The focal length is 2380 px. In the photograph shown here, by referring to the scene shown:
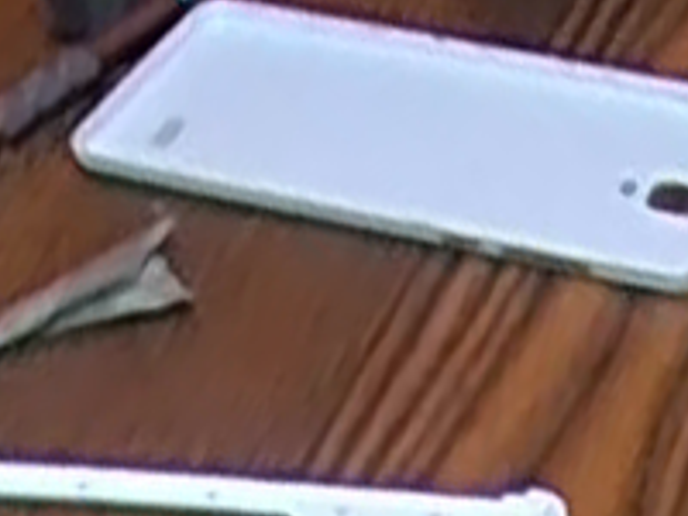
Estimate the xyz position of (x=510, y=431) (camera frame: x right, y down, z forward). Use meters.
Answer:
(0.031, 0.032, 0.442)

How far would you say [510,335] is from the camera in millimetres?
470

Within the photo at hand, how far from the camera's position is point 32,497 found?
17.25 inches

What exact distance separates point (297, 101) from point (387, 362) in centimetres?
9.1

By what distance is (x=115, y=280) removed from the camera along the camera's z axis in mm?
489

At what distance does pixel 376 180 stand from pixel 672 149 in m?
0.065

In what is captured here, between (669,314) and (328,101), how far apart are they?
104 millimetres

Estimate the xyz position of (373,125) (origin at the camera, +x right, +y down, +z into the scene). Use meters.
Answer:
(0.007, -0.029, 0.530)

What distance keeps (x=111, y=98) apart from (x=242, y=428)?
0.421 ft

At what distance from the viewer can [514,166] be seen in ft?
1.685

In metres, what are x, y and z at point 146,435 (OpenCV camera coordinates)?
(-0.037, 0.033, 0.455)

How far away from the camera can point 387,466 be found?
0.447m

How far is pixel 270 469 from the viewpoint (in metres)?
0.438

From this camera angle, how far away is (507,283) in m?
0.489

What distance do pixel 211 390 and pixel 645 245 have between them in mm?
97

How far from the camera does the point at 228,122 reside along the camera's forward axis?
0.544m

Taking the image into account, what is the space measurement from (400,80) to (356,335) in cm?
8.1

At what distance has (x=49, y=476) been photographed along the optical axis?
43.9 centimetres
